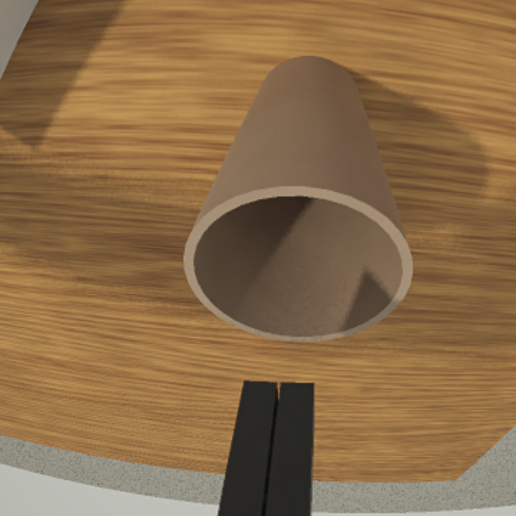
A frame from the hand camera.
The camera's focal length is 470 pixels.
Q1. If the hand keeps moving straight where it points, how far until the fingertips are level with the cup at pixel (301, 241)? (Unit: millimeters)
A1. 86 mm in the pointing direction.

Q2. How far in front of the tool tip does the spot at (280, 363) sit along the approach axis, ignoring sideways offset? (Unit: millimeters)
A2. 215 mm from the fingertips.

Q3. Is the spot at (99, 300) to the gripper's left or to its right?
A3. The spot at (99, 300)? left.

Q4. How far left or right of the fingertips is the spot at (280, 363)? (Unit: millimeters)
A4. Probably 25 mm to the left.

